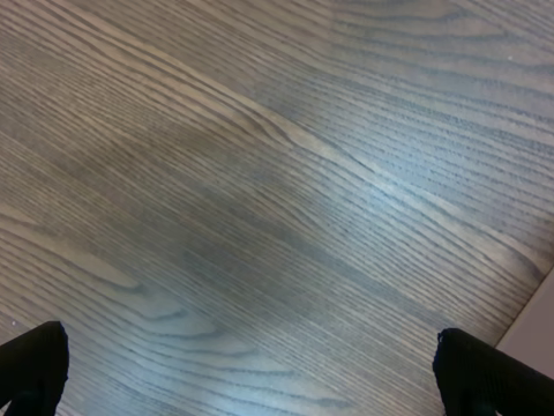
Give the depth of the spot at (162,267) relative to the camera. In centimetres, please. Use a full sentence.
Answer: From the lens, the spot at (162,267) is about 28.1 centimetres away.
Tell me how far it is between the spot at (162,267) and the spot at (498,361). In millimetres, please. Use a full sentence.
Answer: The direct distance between the spot at (162,267) and the spot at (498,361) works out to 245 millimetres.
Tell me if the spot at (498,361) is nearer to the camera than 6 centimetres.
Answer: no
